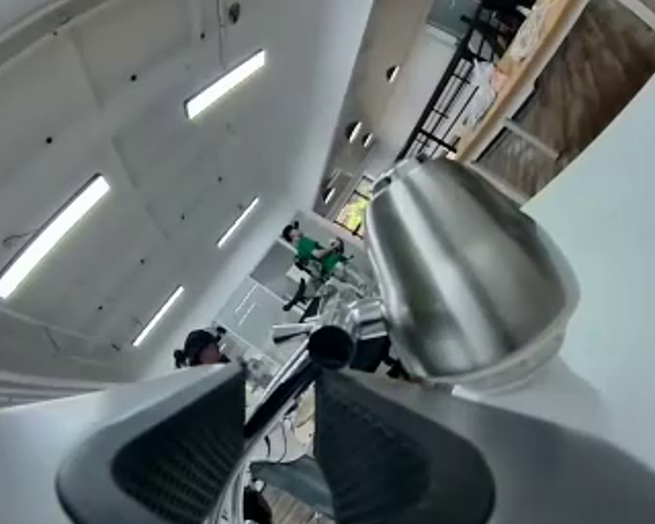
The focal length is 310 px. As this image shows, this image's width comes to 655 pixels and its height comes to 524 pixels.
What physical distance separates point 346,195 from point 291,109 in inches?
72.41

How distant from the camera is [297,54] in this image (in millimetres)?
3929

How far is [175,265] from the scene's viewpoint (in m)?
5.370

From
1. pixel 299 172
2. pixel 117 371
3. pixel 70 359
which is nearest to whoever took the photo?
pixel 70 359

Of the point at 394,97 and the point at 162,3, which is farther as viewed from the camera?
the point at 394,97

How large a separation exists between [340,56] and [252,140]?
2.544m

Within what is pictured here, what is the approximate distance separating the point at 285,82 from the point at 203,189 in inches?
95.98

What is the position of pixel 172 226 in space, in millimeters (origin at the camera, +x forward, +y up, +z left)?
(5020, 595, 2744)

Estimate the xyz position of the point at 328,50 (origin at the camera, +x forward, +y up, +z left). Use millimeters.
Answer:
(3682, 2919, -88)

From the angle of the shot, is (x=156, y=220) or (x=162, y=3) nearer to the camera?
(x=162, y=3)

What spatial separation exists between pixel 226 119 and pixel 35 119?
3.039 metres

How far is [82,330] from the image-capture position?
13.337ft

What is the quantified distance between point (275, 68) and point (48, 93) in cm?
351.5

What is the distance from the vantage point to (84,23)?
4.966ft

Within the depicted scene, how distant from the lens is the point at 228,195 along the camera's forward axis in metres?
5.795

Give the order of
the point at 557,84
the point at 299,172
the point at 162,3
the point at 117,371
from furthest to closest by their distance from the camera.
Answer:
1. the point at 299,172
2. the point at 117,371
3. the point at 557,84
4. the point at 162,3

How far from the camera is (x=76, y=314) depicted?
3720 millimetres

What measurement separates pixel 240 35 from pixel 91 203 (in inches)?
111.92

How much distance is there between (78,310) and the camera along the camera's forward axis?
3.729 m

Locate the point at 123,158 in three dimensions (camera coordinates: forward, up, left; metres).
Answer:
(2.950, 1.159, 2.348)

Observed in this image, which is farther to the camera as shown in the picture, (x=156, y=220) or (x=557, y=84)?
(x=156, y=220)

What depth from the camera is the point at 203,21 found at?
2.624 metres

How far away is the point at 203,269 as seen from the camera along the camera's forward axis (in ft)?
17.772
